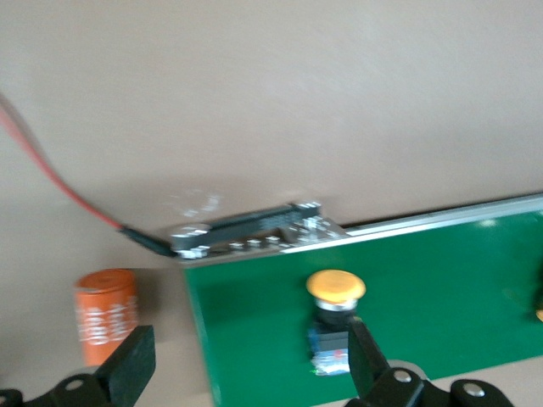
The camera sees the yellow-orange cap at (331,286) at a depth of 25.7cm.
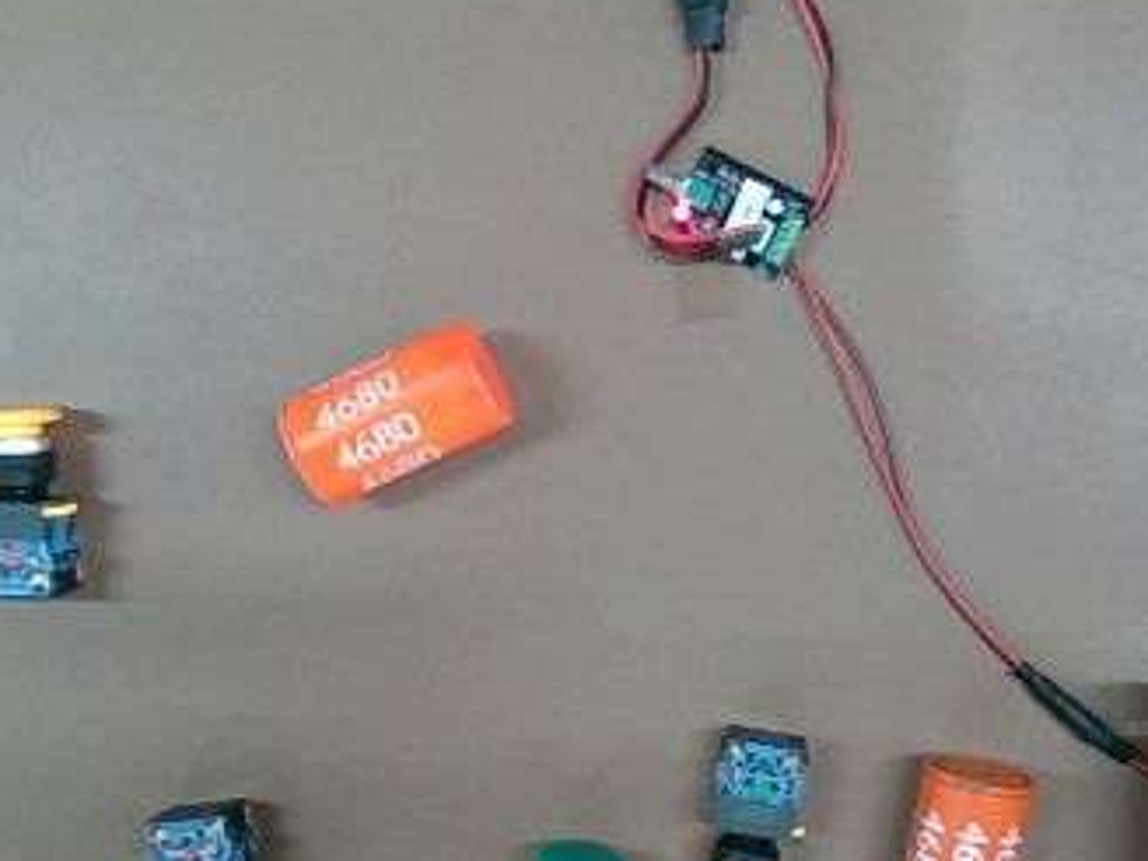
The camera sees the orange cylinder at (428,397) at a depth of 51.7cm.
